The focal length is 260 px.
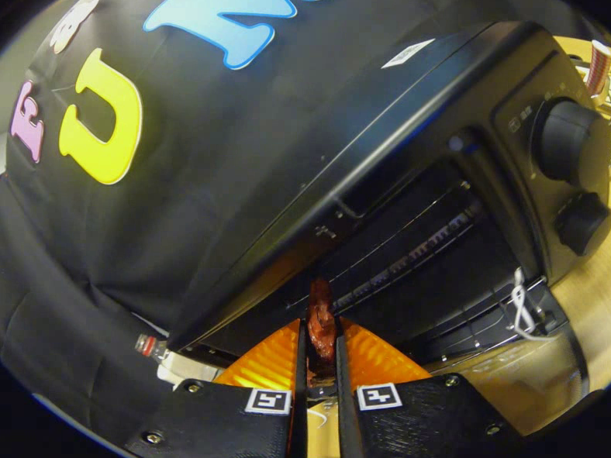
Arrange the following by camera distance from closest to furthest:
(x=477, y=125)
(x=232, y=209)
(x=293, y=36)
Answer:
1. (x=477, y=125)
2. (x=293, y=36)
3. (x=232, y=209)

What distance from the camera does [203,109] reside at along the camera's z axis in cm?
38.4

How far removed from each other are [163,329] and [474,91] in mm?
927

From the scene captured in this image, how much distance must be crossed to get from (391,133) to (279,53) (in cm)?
40.7

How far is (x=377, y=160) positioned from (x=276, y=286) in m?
0.07

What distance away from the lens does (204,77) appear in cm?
34.4

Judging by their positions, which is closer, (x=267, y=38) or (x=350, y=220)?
(x=350, y=220)

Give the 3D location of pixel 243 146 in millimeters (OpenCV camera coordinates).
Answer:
(-116, -173, 432)

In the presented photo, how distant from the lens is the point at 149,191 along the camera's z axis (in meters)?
0.49

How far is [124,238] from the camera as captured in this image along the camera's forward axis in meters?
0.55

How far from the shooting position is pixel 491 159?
6.3cm

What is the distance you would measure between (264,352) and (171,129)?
0.48 metres

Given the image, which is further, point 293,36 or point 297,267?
point 293,36

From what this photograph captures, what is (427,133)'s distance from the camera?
0.06m

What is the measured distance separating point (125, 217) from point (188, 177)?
247 millimetres

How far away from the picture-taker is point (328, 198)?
7.5cm

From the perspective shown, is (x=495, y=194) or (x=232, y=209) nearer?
(x=495, y=194)

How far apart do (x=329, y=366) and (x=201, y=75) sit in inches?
19.55

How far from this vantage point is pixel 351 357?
0.10 meters

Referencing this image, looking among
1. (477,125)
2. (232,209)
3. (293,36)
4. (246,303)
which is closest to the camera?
(477,125)

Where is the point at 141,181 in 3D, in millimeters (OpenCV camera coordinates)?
(-374, -117, 469)

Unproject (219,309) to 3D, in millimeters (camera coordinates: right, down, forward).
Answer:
(-45, 49, 121)

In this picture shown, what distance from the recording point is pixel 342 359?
9.3 centimetres
